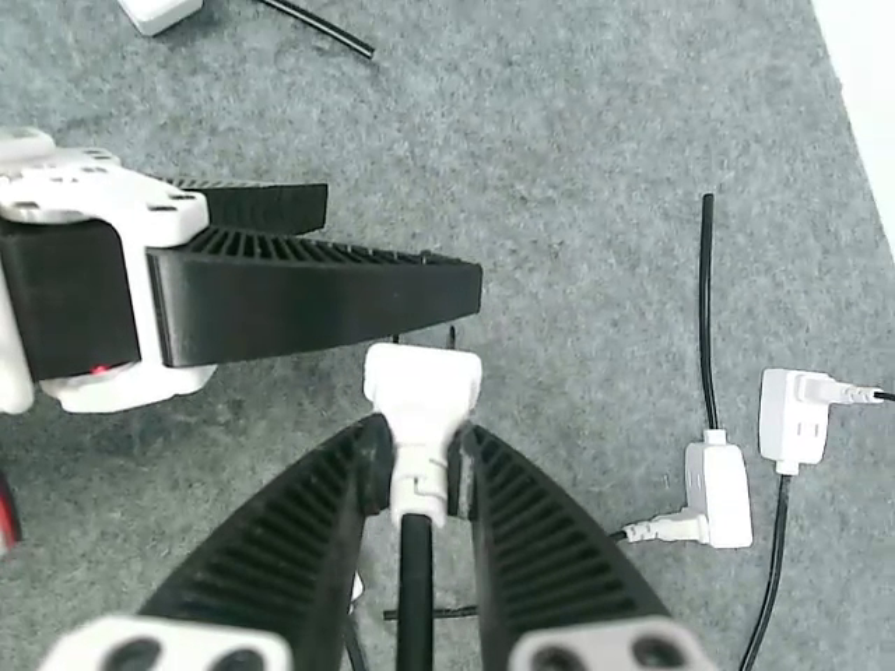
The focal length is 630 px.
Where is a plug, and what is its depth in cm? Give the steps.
Location: (424, 387)
Edges: (408, 513), (425, 349)
Size in pixels = √((425 - 408)² + (513 - 349)²) = 165 px
Actual size ≈ 3.5 cm
Depth = focal length · actual size / size in pixels = 630 · 3.5 / 165 = 13.4 cm
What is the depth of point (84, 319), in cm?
12.1
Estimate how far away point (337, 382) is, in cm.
28.0
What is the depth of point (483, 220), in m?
0.306
